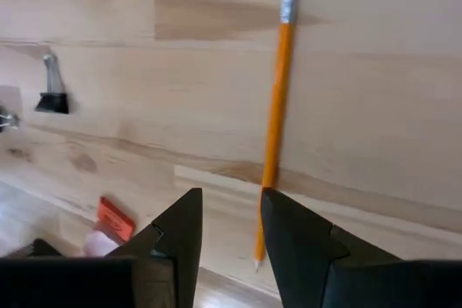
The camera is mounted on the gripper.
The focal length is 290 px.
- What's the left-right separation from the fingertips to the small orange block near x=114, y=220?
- 10.6 cm to the left.
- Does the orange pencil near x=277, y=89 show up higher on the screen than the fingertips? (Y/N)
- Y.
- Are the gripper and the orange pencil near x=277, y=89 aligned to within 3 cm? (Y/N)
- N.
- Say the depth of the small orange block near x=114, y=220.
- 28.0 cm.
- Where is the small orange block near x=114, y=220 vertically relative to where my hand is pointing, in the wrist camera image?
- 10.3 cm down.
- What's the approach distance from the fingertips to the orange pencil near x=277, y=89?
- 8.3 cm.
